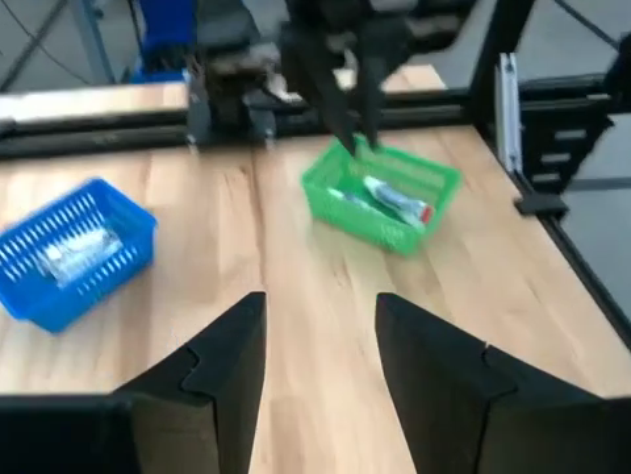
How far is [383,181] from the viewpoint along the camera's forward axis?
53.9 cm

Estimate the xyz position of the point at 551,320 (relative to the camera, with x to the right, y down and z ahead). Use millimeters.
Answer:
(231, 82, 432)

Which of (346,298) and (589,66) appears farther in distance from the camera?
(589,66)

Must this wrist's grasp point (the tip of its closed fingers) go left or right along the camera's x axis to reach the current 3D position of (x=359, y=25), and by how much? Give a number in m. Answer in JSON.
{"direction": "right", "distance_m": 0.027}

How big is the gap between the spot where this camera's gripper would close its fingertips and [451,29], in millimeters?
272

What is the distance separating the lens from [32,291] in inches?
16.53

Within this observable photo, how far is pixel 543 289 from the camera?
458 millimetres

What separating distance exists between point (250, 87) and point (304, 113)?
105mm

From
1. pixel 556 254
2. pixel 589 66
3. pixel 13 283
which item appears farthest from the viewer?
pixel 589 66

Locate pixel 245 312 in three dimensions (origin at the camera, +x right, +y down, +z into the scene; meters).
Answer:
(-0.015, 0.016, 0.092)

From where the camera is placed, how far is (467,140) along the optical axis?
24.80 inches

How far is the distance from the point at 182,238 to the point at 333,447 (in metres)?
0.28

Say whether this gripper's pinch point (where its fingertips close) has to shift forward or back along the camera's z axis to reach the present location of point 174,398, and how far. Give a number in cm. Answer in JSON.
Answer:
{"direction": "back", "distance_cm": 5.3}

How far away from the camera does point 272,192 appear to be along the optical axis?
54.0cm

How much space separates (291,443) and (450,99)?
54.7 centimetres

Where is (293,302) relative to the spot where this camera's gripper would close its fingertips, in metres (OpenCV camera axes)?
(-0.025, 0.046, 0.324)

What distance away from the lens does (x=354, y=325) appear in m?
0.42

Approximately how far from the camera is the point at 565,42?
276.7cm

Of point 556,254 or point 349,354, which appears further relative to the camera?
point 556,254

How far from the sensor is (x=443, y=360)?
0.07 m

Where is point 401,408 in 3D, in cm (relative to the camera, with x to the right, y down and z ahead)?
(1.8, 3.6, 9.1)

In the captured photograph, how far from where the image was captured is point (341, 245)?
0.49 meters

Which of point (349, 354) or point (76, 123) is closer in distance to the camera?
point (349, 354)

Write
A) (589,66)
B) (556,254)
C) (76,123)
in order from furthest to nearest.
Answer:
(589,66), (76,123), (556,254)

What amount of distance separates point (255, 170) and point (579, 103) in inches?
19.56

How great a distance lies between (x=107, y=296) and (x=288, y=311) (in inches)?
7.47
